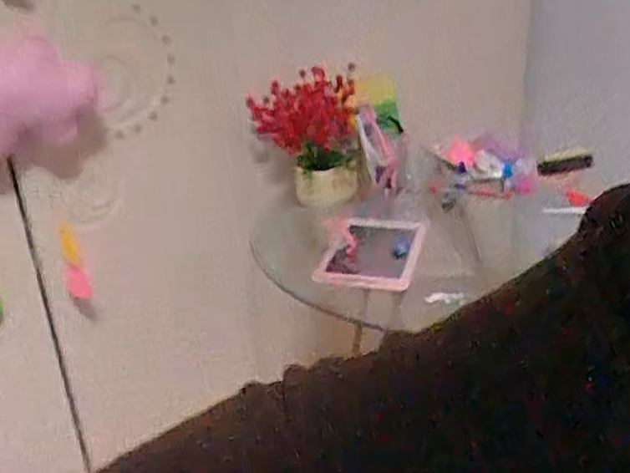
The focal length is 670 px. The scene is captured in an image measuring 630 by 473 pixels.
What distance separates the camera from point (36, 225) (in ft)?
3.393

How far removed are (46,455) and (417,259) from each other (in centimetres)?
88.5

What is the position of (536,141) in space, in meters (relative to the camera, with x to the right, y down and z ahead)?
(0.401, -0.172, 1.219)

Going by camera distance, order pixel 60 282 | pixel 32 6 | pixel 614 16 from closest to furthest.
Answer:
pixel 32 6 → pixel 60 282 → pixel 614 16

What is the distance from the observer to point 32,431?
1.319 meters

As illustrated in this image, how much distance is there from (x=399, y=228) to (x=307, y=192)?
0.546ft

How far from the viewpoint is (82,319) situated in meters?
1.215

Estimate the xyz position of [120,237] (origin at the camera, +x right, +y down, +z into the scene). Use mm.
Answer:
(-329, 2, 1138)

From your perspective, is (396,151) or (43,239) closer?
(43,239)

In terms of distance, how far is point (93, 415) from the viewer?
1.393m

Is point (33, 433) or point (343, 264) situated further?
point (33, 433)

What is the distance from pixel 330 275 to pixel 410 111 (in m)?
0.471

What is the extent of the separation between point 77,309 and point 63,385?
0.206m

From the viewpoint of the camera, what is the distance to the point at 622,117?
1.243 m

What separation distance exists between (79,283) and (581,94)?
0.960 meters

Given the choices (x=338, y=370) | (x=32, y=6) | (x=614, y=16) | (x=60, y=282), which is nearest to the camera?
(x=338, y=370)

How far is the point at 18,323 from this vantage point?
114.0cm

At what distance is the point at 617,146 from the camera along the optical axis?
124.0cm

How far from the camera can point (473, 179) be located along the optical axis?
47.55 inches

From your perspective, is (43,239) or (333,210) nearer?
(43,239)

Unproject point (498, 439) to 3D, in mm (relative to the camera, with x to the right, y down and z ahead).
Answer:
(81, 89, 295)

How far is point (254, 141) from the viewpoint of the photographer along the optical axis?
1.218 meters

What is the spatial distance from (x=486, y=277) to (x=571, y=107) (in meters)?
0.416
